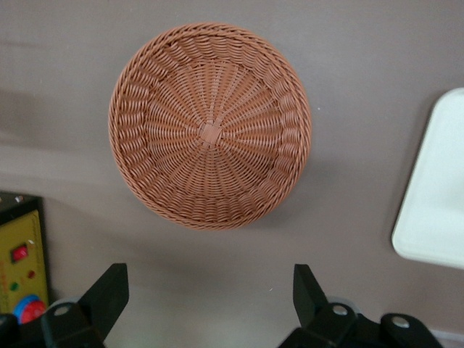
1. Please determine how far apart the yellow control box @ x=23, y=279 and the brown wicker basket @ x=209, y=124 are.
0.428 m
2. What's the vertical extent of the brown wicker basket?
0.055 m
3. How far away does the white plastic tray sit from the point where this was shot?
0.446 m
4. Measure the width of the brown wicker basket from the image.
0.286 m
